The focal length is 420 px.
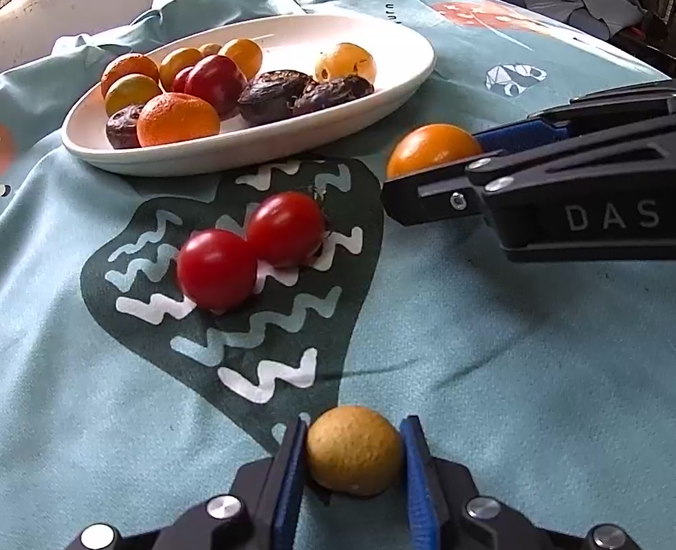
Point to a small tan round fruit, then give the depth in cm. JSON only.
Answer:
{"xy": [353, 450], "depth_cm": 10.0}

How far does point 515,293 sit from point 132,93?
0.26 m

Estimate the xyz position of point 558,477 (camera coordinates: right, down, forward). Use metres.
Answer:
(0.068, 0.061, 0.107)

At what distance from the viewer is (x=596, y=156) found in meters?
0.07

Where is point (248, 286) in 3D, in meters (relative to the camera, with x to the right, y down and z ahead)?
(-0.033, 0.004, 0.154)

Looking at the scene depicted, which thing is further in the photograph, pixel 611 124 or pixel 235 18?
pixel 235 18

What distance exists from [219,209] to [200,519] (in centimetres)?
13.7

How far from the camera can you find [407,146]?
0.15 meters

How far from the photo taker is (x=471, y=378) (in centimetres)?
13.4

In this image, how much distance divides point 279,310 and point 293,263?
0.79 inches

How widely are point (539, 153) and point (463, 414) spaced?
0.08 metres

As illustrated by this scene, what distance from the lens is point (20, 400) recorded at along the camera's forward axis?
0.421 ft

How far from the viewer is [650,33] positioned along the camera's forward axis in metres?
0.72

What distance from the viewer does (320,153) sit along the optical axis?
0.681ft

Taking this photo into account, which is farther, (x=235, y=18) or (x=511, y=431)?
(x=235, y=18)

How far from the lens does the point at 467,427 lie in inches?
4.82

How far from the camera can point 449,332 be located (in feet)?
0.48

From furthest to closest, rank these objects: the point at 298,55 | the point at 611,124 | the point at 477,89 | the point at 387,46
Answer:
the point at 298,55, the point at 387,46, the point at 477,89, the point at 611,124

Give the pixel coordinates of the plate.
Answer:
[393, 84]
